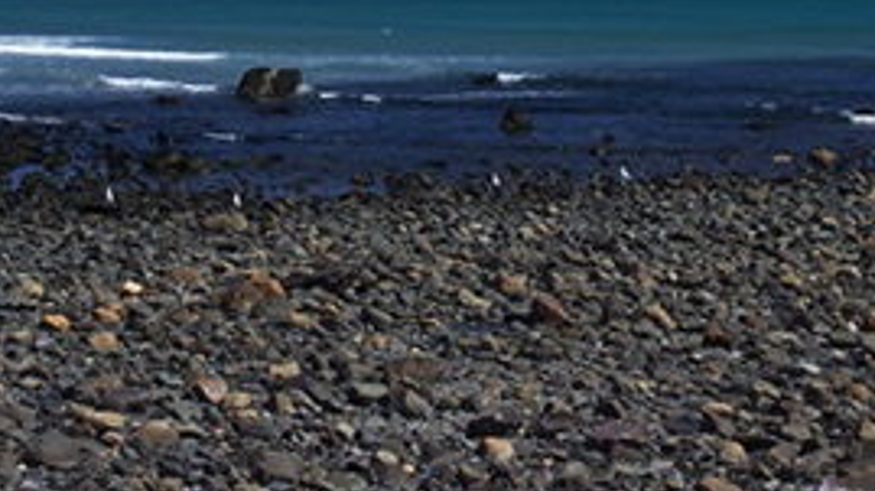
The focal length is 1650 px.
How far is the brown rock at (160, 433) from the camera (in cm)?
775.0
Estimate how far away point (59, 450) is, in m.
7.43
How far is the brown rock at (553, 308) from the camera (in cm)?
1055.5
